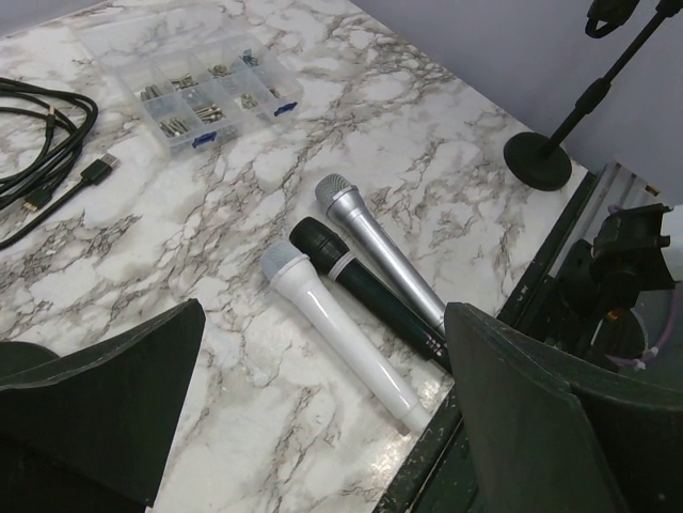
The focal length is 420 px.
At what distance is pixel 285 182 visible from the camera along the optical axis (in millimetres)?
525

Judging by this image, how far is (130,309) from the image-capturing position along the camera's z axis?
0.408 metres

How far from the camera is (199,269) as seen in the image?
17.46 inches

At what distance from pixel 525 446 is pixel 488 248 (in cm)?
49.1

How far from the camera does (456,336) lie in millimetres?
134

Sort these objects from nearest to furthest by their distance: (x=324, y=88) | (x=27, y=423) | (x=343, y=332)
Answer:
(x=27, y=423)
(x=343, y=332)
(x=324, y=88)

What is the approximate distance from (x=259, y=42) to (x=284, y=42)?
6.1 cm

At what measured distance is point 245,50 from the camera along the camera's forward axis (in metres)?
0.611

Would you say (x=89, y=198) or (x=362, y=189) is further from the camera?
(x=362, y=189)

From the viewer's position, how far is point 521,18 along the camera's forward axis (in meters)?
0.639

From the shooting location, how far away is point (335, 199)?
1.568 feet

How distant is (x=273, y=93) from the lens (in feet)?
1.833

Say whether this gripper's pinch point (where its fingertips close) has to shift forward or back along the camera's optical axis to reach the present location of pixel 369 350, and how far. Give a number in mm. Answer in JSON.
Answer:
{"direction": "forward", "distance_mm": 260}

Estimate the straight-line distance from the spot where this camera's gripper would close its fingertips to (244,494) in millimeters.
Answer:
286

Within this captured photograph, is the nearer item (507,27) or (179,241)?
(179,241)

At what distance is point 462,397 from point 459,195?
491 mm

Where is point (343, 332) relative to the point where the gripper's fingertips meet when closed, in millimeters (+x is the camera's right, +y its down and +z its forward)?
(5, 51, 262)

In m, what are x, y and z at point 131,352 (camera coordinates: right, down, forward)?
(-0.051, 0.022, 0.099)

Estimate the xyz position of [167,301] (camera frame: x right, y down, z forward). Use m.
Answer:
(-0.179, 0.041, 0.419)

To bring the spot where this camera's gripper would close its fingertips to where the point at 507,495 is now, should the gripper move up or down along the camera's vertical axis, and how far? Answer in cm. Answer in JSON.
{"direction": "down", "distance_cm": 3.5}

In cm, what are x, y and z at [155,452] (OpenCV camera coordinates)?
(-5.1, 5.1, 11.1)

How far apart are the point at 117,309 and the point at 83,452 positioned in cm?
36.7

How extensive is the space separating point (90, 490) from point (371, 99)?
25.03 inches

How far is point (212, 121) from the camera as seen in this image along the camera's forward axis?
0.533 metres

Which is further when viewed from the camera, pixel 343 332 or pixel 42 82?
pixel 42 82

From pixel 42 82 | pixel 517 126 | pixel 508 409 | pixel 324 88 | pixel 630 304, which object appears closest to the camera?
pixel 508 409

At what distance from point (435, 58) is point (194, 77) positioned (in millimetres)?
433
